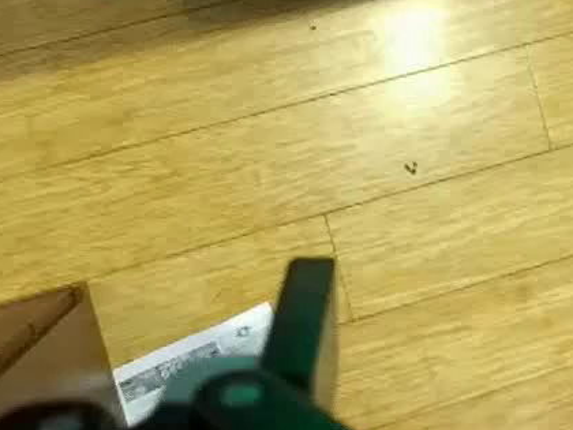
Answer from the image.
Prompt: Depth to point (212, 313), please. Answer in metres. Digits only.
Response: 1.28

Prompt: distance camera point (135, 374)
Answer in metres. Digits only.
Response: 1.28

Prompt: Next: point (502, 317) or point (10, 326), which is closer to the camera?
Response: point (10, 326)

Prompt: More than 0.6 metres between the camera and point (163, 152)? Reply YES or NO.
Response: YES

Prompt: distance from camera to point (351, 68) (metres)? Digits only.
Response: 1.26

